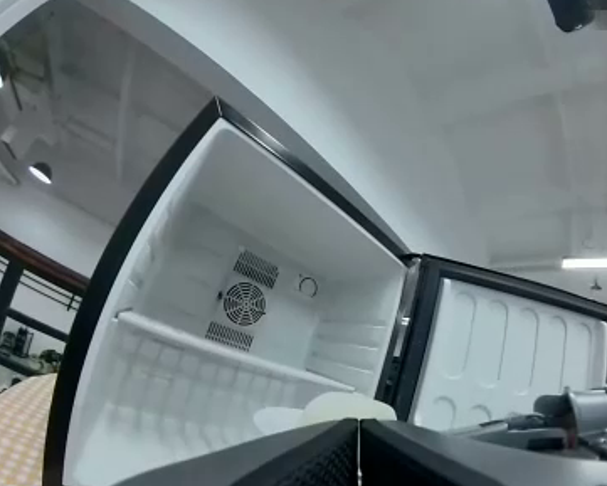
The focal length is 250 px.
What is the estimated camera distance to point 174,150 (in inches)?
10.23

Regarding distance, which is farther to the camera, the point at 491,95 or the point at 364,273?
the point at 491,95

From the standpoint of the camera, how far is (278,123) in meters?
1.476

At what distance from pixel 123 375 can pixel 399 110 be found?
2.688 m

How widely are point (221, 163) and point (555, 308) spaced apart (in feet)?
1.890

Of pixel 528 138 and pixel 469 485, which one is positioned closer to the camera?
pixel 469 485

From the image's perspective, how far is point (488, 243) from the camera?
3447mm

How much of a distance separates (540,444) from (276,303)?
1.555 feet

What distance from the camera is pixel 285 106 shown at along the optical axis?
1487 mm

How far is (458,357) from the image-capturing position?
0.318 meters

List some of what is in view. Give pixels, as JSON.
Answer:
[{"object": "fridge", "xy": [212, 355]}]

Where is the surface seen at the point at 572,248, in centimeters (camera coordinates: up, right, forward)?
(15.5, 396.8, 259.0)

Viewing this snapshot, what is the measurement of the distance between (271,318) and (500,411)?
0.443 m

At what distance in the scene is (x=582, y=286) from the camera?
2.772m

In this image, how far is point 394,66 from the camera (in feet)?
7.197

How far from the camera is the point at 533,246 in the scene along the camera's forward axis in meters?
3.017

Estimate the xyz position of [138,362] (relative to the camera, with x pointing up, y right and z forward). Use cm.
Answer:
(-17.9, -27.6, 36.0)

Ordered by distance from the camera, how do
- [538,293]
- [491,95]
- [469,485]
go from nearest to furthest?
1. [469,485]
2. [538,293]
3. [491,95]
